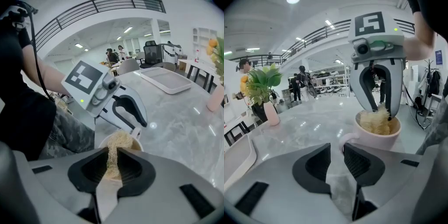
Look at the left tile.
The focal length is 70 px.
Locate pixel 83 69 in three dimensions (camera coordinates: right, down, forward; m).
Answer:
(-0.050, -0.076, 0.102)

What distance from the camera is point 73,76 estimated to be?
9.7cm

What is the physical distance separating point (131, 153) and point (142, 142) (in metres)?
0.119

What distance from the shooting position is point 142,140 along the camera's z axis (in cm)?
17.9

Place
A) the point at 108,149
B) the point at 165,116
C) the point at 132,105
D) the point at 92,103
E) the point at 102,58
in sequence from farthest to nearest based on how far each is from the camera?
1. the point at 102,58
2. the point at 165,116
3. the point at 132,105
4. the point at 92,103
5. the point at 108,149

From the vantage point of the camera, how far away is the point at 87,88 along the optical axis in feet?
0.345

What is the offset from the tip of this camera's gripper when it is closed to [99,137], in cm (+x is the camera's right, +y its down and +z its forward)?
(-4.1, 3.7, 12.8)

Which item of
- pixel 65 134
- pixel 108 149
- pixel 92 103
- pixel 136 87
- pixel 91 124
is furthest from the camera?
pixel 91 124

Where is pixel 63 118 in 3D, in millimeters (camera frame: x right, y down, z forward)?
(-244, 32, 292)

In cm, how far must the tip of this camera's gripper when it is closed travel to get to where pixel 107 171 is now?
4.7

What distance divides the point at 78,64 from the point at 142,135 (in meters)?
0.243

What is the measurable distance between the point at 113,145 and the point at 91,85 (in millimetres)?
112

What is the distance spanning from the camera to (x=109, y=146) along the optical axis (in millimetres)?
108

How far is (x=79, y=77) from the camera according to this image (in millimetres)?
100

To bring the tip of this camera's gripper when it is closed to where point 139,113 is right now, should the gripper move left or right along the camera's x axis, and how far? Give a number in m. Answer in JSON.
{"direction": "right", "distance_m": 0.065}

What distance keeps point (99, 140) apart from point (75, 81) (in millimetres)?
201

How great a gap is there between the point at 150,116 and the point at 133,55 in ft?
17.575

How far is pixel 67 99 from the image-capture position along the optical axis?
2809 millimetres

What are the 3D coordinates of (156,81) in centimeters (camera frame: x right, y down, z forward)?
(26.5, -18.8, 33.2)

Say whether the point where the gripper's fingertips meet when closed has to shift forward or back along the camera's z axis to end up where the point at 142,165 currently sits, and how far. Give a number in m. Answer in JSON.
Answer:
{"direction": "back", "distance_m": 0.057}

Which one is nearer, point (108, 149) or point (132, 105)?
point (108, 149)

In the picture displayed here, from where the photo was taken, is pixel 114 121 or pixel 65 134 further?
pixel 65 134

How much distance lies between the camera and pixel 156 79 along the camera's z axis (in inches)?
13.39

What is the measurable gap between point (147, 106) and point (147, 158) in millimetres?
237

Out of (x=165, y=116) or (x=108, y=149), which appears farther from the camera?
(x=165, y=116)

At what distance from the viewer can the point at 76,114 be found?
1987 mm

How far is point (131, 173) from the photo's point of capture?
2.36 inches
